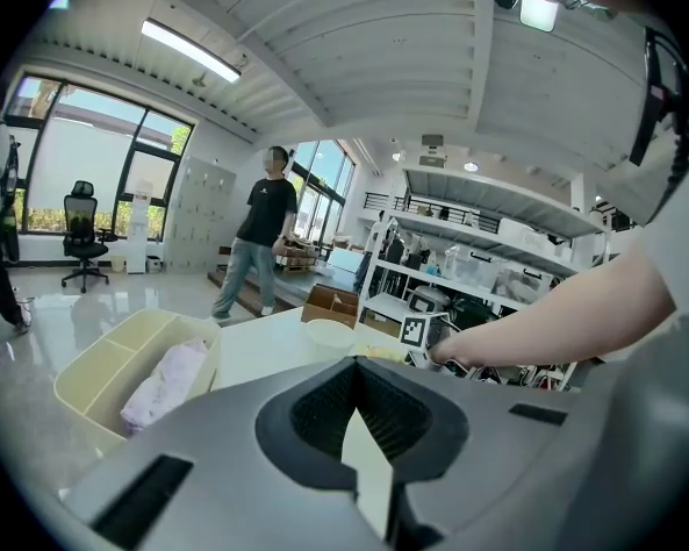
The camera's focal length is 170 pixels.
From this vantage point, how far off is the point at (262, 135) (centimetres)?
around 274.0 cm
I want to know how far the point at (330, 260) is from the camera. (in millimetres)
around 5925 mm
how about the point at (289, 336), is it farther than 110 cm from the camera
no
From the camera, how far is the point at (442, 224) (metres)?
around 1.163 m
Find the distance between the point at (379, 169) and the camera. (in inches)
around 273.0 in
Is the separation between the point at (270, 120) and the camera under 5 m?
yes
